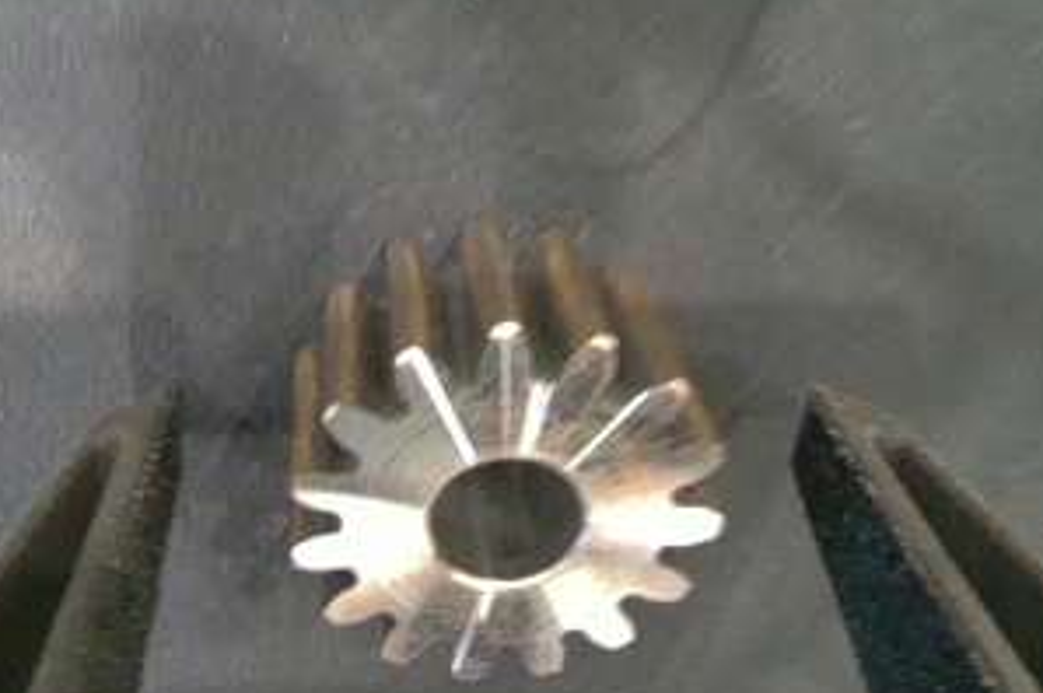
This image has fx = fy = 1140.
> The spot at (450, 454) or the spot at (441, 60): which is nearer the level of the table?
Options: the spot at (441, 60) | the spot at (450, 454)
the spot at (441, 60)
